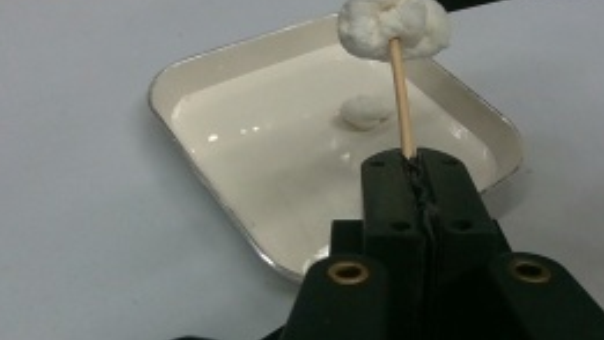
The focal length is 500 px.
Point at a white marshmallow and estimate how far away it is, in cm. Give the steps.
Pixel: (387, 12)
Opposite edges: (339, 19), (447, 19)
Size in the image = 447 - 339 = 108 px
Actual size: about 2.7 cm
Depth = focal length * actual size / size in the image = 500 * 2.7 / 108 = 12.5 cm
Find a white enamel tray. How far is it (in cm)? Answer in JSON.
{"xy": [246, 100], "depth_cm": 27.3}
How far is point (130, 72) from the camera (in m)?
0.279
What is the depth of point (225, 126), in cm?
25.9
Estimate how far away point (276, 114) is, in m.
0.270
